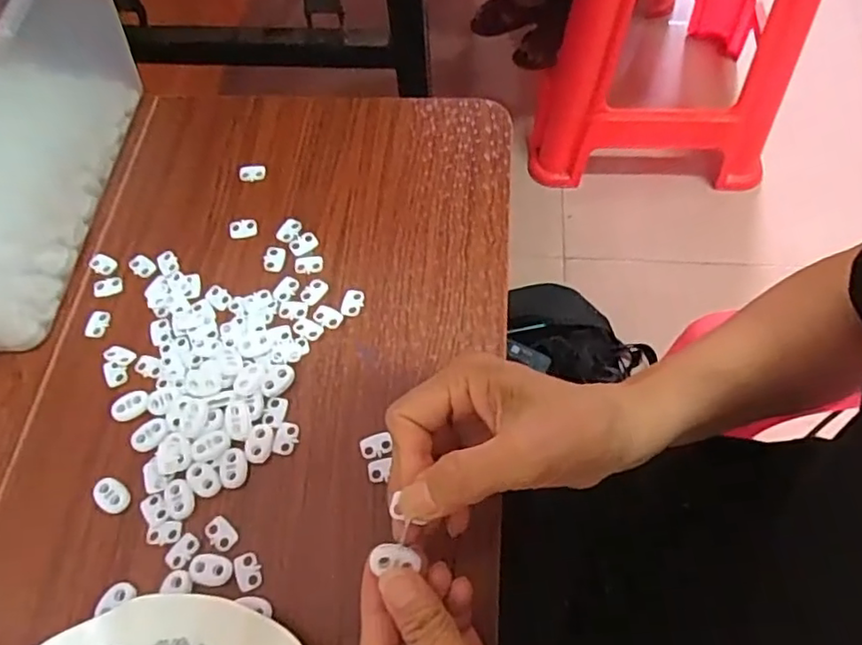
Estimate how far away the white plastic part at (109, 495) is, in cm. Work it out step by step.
Endpoints: (92, 495), (131, 495)
Physical size ≈ 2.2 cm
Size in pixels = 131 - 92 = 39 px
Focal length ≈ 620 px
Distance from the camera = focal length * physical size / size in pixels = 620 * 2.2 / 39 = 35.0 cm
